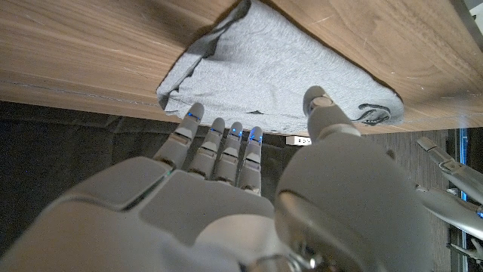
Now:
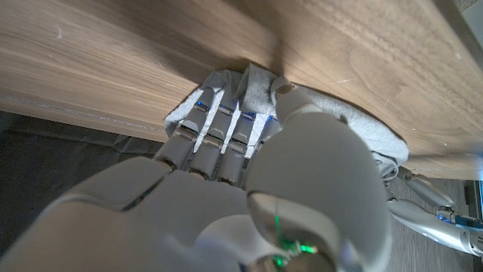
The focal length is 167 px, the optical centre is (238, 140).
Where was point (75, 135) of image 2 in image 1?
[64, 120]
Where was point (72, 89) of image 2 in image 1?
[55, 59]
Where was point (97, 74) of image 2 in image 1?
[80, 36]
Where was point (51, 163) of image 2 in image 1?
[45, 149]
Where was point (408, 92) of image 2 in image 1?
[383, 27]
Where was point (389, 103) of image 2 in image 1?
[367, 42]
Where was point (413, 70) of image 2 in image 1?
[385, 0]
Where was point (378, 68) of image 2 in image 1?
[353, 0]
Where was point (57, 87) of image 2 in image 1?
[39, 58]
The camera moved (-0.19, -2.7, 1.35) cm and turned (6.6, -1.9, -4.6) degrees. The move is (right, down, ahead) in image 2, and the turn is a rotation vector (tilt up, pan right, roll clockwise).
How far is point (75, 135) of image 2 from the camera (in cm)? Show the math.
Match in image 1: (64, 120)
Lens distortion: small
Without the rotation = (64, 120) rotated by (-6.6, 1.9, 4.6) degrees = (78, 127)
Shift in y = 127 − 135 = -8 px, too small to triangulate
Depth by eye ≈ 57.7 cm
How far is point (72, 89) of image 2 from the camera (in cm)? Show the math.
Match in image 1: (55, 59)
Lens distortion: small, but non-square pixels can throw off triangulation
Depth by eye ≈ 22.7 cm
